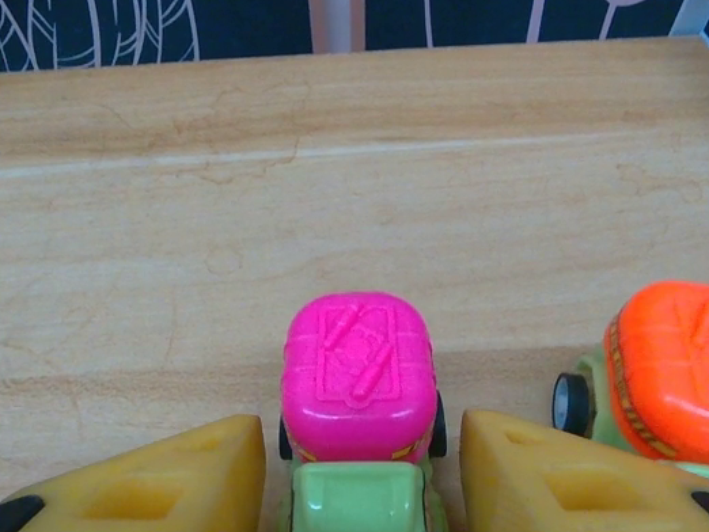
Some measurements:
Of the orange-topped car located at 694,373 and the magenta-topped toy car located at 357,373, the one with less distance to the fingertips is the magenta-topped toy car.
